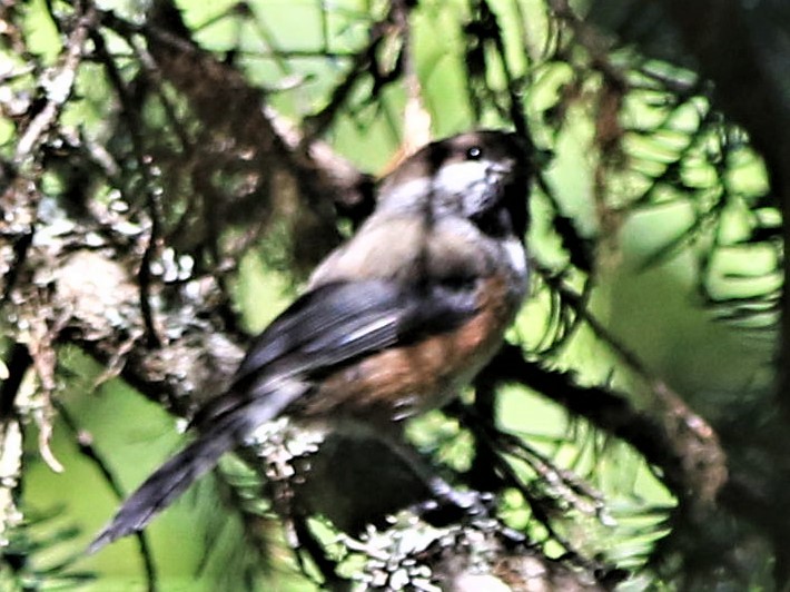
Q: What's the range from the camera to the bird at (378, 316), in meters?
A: 0.430 meters
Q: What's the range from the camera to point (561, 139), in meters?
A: 0.416 meters
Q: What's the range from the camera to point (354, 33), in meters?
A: 0.428 meters
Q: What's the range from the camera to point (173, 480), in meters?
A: 0.407 meters
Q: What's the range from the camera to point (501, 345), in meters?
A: 0.420 meters
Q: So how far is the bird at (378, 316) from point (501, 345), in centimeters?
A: 2.9 centimeters
